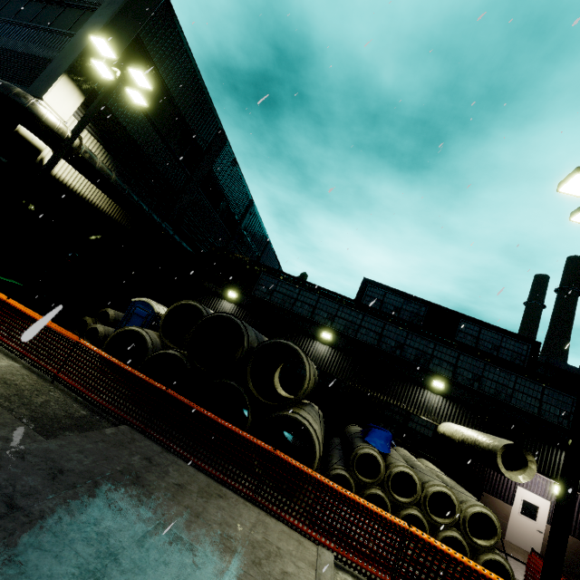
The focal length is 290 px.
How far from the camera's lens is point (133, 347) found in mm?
12031

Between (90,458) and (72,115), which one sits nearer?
(90,458)

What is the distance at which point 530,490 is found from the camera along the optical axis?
46.8 feet

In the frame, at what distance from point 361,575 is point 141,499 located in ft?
14.5

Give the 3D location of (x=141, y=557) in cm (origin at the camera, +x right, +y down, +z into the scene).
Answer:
(-187, 337, 365)

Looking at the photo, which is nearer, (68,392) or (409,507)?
(68,392)

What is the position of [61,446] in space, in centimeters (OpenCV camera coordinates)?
(-398, 272, 505)

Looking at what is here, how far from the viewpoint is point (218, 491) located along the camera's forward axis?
19.7ft

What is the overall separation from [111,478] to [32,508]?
1348 mm

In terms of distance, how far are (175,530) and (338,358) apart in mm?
11902

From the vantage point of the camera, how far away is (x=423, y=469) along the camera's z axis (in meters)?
9.92

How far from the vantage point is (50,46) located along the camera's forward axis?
11.5 m

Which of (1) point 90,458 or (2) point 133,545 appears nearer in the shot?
(2) point 133,545

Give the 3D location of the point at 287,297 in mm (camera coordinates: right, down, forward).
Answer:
(-133, 452, 17031)

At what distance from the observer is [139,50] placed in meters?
12.9

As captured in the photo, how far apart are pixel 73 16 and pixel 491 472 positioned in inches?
1117

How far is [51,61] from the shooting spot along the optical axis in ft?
36.7

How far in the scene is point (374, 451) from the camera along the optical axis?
8.99 m

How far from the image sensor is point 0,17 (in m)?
12.6

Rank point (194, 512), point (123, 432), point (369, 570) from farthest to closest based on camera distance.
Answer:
1. point (123, 432)
2. point (369, 570)
3. point (194, 512)

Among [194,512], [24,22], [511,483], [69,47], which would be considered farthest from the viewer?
[511,483]

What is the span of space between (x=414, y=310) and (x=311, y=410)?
37.2 ft

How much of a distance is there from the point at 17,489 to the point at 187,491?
263 cm
